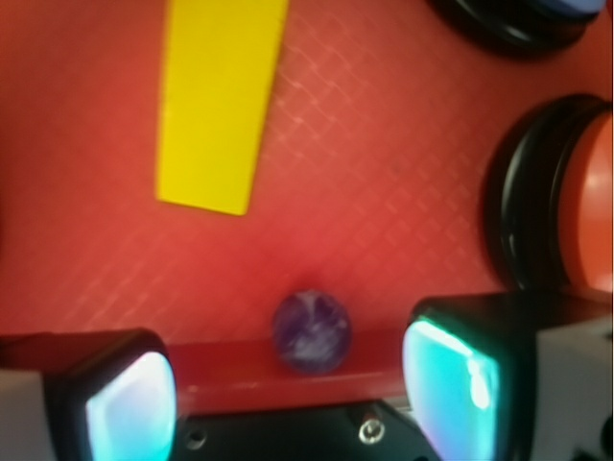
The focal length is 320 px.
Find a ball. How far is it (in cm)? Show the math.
Pixel: (312, 327)
Edge pixels: (312, 290), (312, 373)
Size in pixels = 373 - 290 = 83 px
Actual size ≈ 2.4 cm
Distance = focal length * actual size / size in pixels = 320 * 2.4 / 83 = 9.3 cm
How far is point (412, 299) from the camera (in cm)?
11.6
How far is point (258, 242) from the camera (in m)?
0.11
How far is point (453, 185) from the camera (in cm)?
11.2
